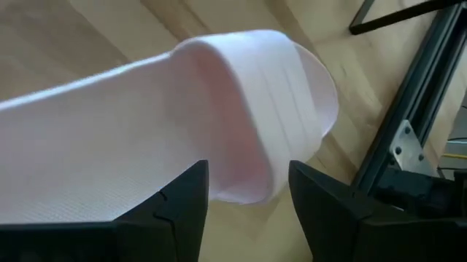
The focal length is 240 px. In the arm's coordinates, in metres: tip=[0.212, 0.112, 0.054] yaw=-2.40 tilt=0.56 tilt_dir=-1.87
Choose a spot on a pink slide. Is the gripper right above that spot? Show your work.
Pink slide: at (78, 162)
Spot straight below the gripper: (204, 150)
Gap right in the picture ~ -0.074 m
Gap up in the picture ~ -0.001 m
Picture right, in the arm's axes = (cos(yaw), sin(yaw)) = (cos(-2.40), sin(-2.40)) = (-0.737, -0.675)
Picture up, in the arm's axes = (-sin(yaw), cos(yaw)) = (0.675, -0.737)
Move = gap right * picture right + gap up * picture up = -0.074 * (-0.737, -0.675) + (-0.001) * (0.675, -0.737) = (0.054, 0.051) m
Target = tip + move = (0.212, 0.112) + (0.054, 0.051) = (0.266, 0.163) m
Distance to move = sqrt(0.054**2 + 0.051**2) = 0.074 m
Lined up (within 0.02 m)? 0.074 >= 0.02, so no
